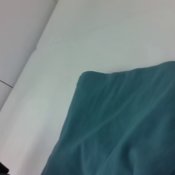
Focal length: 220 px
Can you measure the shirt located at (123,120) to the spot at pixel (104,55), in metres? Approximately 0.171m
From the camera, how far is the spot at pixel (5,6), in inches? Approximately 29.9in
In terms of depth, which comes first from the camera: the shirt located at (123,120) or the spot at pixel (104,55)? The shirt located at (123,120)
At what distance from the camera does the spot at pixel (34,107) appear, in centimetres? Approximately 56.4cm
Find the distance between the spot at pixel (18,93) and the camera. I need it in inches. Approximately 27.6in
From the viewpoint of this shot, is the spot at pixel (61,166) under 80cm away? Yes
